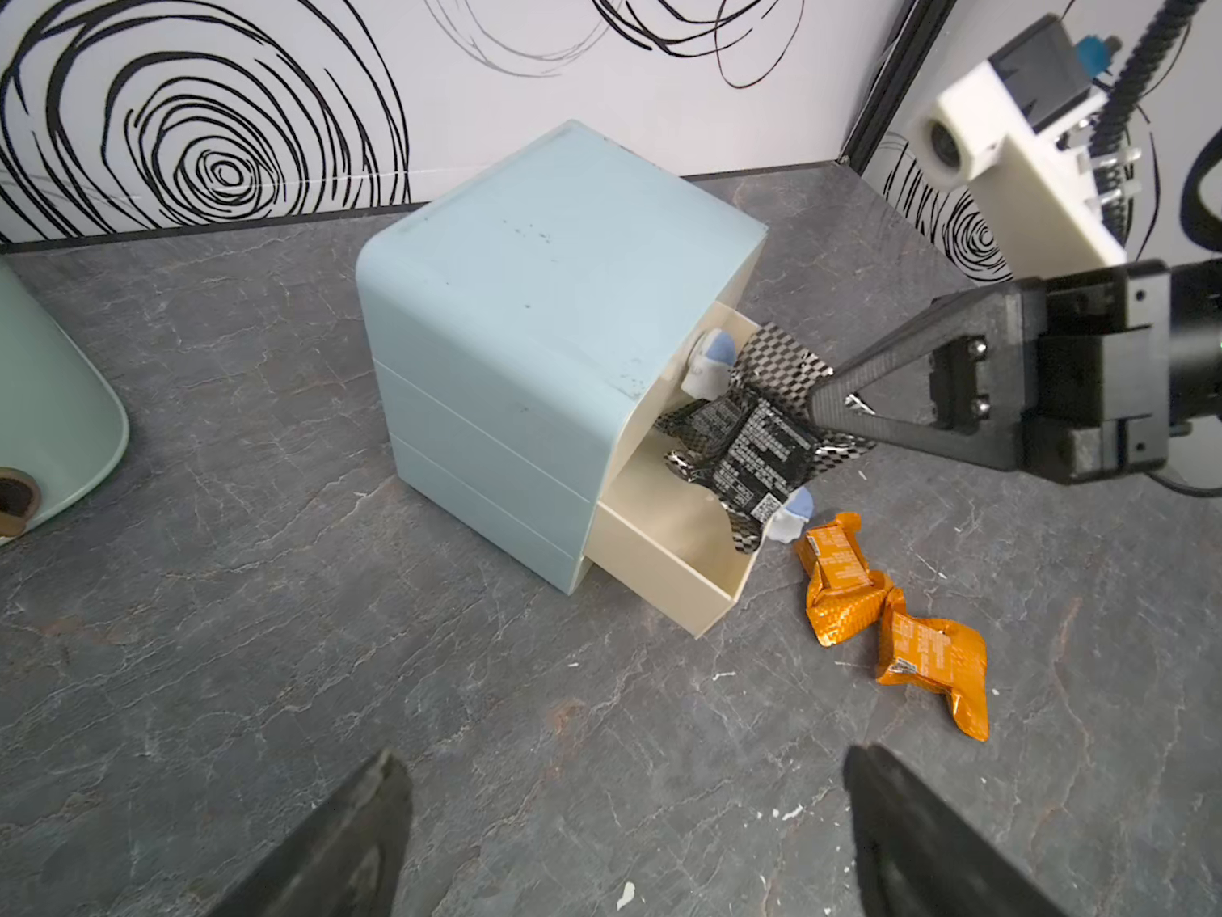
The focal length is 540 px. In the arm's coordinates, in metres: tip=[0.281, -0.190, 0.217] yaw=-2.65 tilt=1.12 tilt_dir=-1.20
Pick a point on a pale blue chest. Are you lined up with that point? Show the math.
Pale blue chest: at (527, 309)
Where the gripper would land if lowered straight down: (525, 845)
Gap right in the image ≈ -0.030 m
Gap up in the image ≈ 0.162 m
Image right, in the arm's axes = (cos(yaw), sin(yaw)) = (cos(-2.65), sin(-2.65)) = (-0.882, -0.472)
Image up, in the arm's axes = (-sin(yaw), cos(yaw)) = (0.472, -0.882)
Move = gap right · image right + gap up · image up = -0.030 · (-0.882, -0.472) + 0.162 · (0.472, -0.882) = (0.103, -0.129) m
New position = tip + move = (0.281, -0.190) + (0.103, -0.129) = (0.384, -0.319) m
Distance to move = √(0.103² + (-0.129)²) = 0.165 m
Lined up (within 0.02 m)? 0.165 ≥ 0.02, so no
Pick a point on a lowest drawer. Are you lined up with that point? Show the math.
Lowest drawer: at (662, 561)
Where the gripper would land if lowered straight down: (525, 845)
Gap right in the image ≈ 0.044 m
Gap up in the image ≈ 0.097 m
Image right, in the arm's axes = (cos(yaw), sin(yaw)) = (cos(-2.65), sin(-2.65)) = (-0.882, -0.472)
Image up, in the arm's axes = (-sin(yaw), cos(yaw)) = (0.472, -0.882)
Move = gap right · image right + gap up · image up = 0.044 · (-0.882, -0.472) + 0.097 · (0.472, -0.882) = (0.007, -0.106) m
New position = tip + move = (0.281, -0.190) + (0.007, -0.106) = (0.288, -0.296) m
Distance to move = √(0.007² + (-0.106)²) = 0.106 m
Lined up (within 0.02 m)? 0.106 ≥ 0.02, so no
